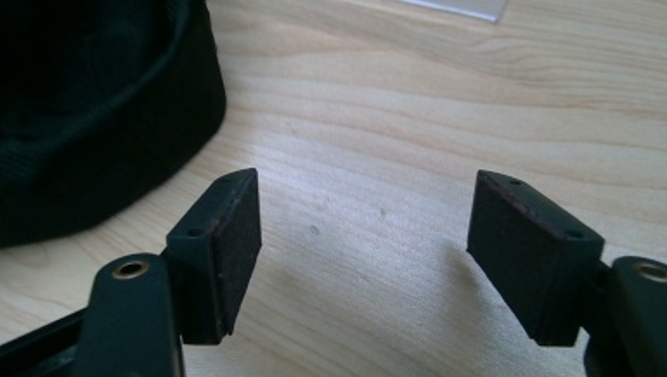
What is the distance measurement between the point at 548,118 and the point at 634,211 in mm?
44

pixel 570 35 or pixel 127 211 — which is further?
pixel 570 35

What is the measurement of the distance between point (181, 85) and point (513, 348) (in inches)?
5.07

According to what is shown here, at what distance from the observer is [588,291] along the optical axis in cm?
6.6

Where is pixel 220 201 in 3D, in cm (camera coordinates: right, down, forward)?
(-2.4, 0.3, 7.9)

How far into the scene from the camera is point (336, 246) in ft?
0.404

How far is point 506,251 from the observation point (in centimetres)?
8.2

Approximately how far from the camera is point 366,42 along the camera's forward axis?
170 mm

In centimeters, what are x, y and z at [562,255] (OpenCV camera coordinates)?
(4.0, 1.2, 6.6)

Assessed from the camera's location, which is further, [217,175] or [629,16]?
[629,16]

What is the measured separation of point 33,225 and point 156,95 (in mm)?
58

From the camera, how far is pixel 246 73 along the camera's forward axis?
166 mm

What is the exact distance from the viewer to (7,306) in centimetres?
12.1

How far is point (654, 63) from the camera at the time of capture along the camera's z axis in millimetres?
152

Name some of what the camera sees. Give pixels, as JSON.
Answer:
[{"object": "cap", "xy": [73, 106]}]

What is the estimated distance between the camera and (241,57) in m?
0.171

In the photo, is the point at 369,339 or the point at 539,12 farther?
the point at 539,12

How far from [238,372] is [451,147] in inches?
4.04
